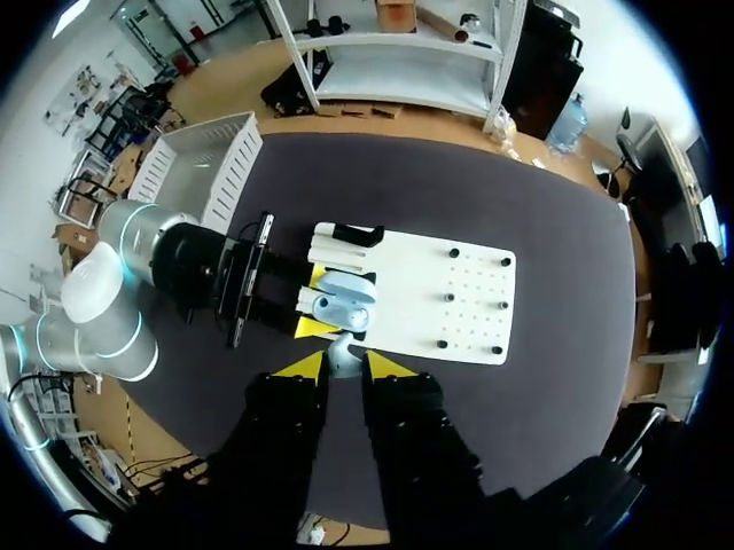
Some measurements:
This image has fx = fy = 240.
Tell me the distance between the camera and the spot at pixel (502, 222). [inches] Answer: Approximately 12.4 inches.
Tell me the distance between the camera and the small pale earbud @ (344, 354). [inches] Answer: Approximately 4.0 inches.
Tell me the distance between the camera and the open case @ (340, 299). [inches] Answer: Approximately 7.4 inches.
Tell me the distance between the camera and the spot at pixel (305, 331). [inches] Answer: Approximately 7.8 inches.
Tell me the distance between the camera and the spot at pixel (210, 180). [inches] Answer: Approximately 16.8 inches.
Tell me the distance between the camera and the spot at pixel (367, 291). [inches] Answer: Approximately 7.1 inches.
